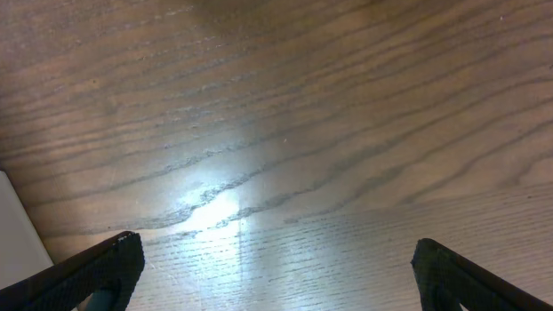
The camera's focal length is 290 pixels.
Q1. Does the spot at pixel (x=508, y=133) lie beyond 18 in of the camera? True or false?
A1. false

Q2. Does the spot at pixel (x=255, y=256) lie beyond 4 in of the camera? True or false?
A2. true

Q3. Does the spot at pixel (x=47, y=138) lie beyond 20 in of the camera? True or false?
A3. false

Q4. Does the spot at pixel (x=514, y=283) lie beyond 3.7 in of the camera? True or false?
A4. true

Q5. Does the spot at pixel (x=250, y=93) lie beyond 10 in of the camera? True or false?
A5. false

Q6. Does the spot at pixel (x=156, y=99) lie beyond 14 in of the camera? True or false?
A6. false

